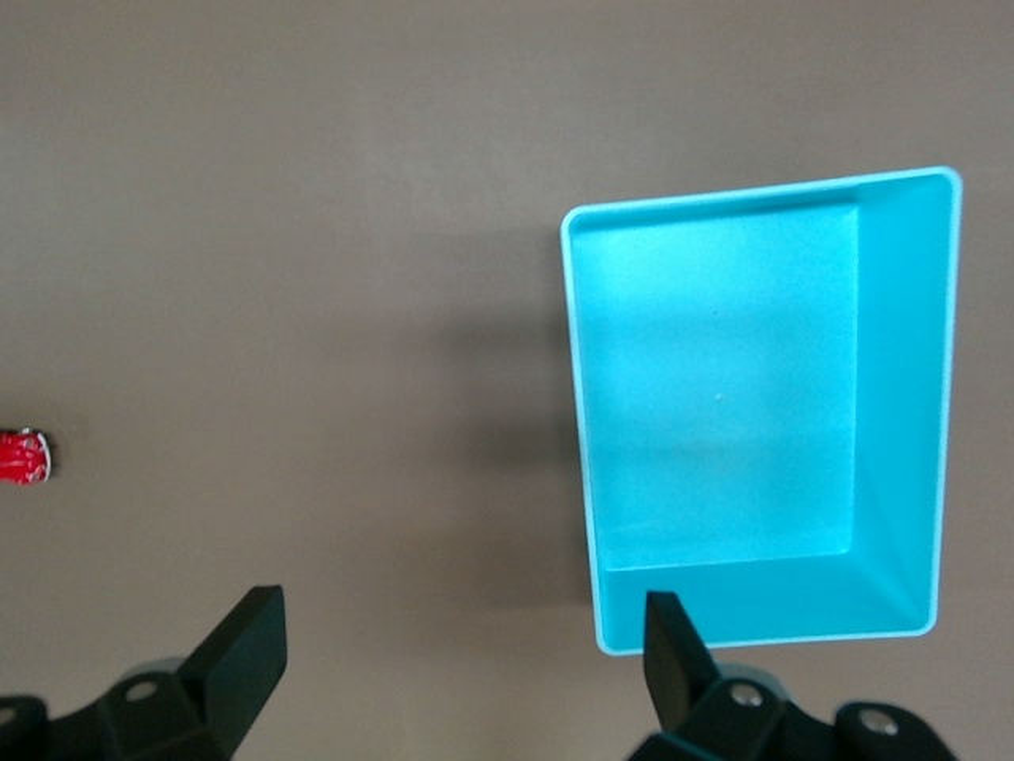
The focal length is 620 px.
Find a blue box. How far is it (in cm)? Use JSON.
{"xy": [762, 333], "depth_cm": 48.6}
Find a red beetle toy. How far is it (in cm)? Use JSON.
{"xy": [26, 458], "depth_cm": 52.2}
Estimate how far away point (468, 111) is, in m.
0.46
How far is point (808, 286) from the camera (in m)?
0.47
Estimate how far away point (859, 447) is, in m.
0.50
